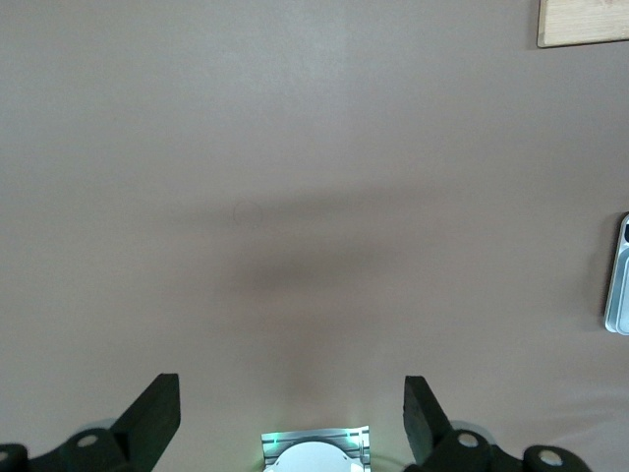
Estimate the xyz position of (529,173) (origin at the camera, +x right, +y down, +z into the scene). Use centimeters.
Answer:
(30.8, -9.7, 55.0)

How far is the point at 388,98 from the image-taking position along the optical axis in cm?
51.2

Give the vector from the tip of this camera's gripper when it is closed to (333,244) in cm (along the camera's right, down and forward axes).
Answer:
(3.4, -5.6, 41.1)

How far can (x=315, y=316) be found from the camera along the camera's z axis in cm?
61.4

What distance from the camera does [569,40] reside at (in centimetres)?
49.6

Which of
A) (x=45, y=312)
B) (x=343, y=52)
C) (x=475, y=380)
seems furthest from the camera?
(x=475, y=380)

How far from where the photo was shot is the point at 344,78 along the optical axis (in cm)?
50.3

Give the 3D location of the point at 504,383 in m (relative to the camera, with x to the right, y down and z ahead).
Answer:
(0.330, 0.252, 0.666)

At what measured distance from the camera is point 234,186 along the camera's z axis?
21.41 inches

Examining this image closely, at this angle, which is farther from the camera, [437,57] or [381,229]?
[381,229]

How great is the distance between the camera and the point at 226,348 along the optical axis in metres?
0.628

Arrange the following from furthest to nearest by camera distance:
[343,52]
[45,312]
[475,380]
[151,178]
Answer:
[475,380], [45,312], [151,178], [343,52]

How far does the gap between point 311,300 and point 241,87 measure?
0.328 m

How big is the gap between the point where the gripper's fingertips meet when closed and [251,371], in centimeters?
51.5

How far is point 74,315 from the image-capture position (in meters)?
0.601

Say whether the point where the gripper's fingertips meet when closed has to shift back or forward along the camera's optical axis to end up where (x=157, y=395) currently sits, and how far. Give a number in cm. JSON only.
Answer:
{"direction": "back", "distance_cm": 3.3}

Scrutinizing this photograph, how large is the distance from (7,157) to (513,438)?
951mm

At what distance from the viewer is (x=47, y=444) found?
68.1 centimetres

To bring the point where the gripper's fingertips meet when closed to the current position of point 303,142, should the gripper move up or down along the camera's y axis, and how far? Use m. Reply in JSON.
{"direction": "up", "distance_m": 0.198}

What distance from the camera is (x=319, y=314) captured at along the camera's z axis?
0.612m

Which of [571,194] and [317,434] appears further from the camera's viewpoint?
[317,434]

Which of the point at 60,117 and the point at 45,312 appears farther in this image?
the point at 45,312

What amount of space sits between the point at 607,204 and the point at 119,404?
2.816 feet

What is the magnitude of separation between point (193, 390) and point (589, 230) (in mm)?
693

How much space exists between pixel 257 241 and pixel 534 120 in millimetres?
430

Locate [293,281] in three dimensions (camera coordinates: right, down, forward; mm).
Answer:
(-38, 64, 593)

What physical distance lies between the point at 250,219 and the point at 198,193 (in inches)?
3.26
